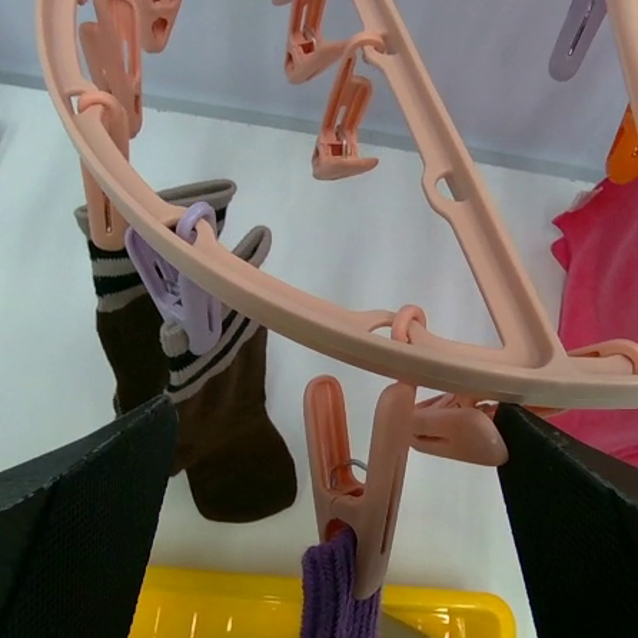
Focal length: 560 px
> How far past the fingertips, in the pointing direction, is the plain pink-red cloth seen at [621, 293], in millimetres?
251
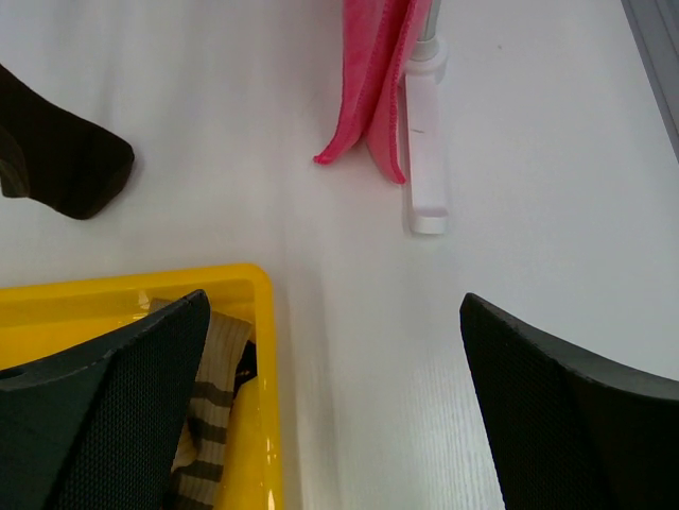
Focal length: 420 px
> How far past the fingertips, in the pointing direction, is the yellow bin seen at [46, 319], in millimetres?
86
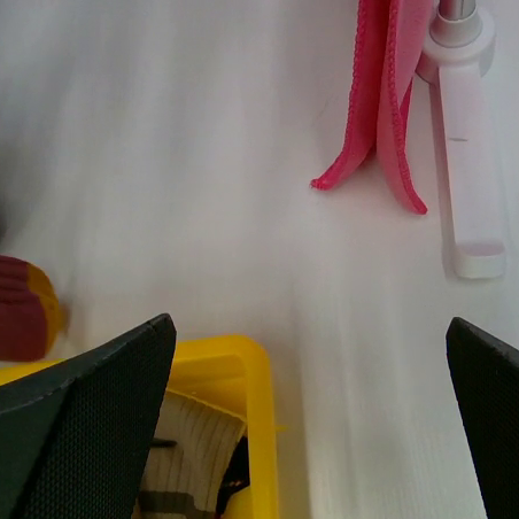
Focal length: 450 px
> How far past the fingertips, in the pointing direction, is the plain pink-red cloth seen at [390, 25], in millimetres?
110
